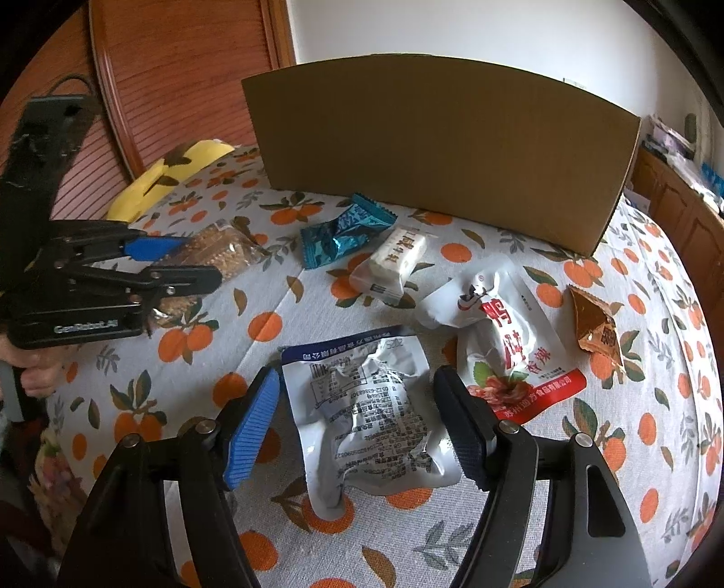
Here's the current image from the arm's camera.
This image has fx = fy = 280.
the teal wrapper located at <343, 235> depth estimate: 0.177 m
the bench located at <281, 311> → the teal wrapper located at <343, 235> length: 0.063 m
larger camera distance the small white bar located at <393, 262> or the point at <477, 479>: The small white bar located at <393, 262>
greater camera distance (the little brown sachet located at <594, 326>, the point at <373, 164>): The point at <373, 164>
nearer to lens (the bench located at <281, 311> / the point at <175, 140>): The bench located at <281, 311>
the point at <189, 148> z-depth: 0.507 m
